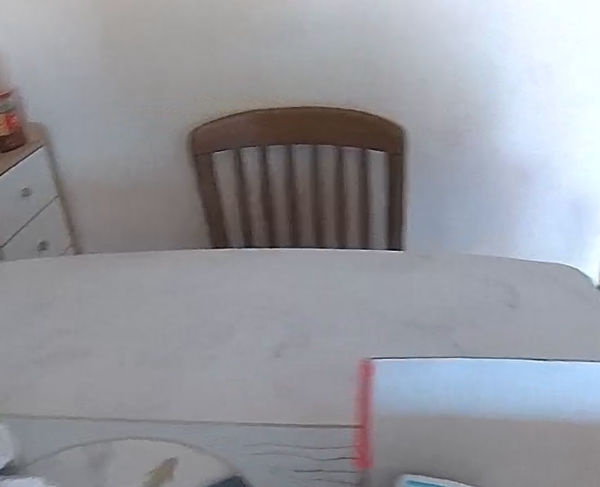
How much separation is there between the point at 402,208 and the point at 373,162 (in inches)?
4.39

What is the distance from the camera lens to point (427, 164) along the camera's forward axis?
1317mm

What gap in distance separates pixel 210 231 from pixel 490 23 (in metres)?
0.771

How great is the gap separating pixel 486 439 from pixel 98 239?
128.8 cm

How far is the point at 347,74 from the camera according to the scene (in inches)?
49.32

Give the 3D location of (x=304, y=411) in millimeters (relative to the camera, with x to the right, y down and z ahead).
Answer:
(5, 131, 466)

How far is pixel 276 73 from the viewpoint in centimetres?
126.4

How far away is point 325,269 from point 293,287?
0.167ft

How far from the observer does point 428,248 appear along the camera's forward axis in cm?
139.6

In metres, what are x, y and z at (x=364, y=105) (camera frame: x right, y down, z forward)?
(0.142, -0.297, 1.277)

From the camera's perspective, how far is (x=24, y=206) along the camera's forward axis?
1248mm

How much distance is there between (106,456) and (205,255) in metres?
0.334

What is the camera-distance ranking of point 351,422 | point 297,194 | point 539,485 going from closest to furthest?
point 539,485 < point 351,422 < point 297,194

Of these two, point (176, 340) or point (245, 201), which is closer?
point (176, 340)

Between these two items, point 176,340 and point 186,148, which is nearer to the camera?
point 176,340

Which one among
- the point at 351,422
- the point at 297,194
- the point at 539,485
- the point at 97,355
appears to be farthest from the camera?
the point at 297,194

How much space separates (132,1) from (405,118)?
625 millimetres

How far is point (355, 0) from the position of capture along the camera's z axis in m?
1.178

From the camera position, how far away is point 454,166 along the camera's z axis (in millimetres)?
1310

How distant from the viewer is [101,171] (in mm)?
1396

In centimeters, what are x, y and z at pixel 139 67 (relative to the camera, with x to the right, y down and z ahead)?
(-33.6, -40.1, 127.8)

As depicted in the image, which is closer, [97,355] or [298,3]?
[97,355]

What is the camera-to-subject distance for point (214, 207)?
4.414 feet
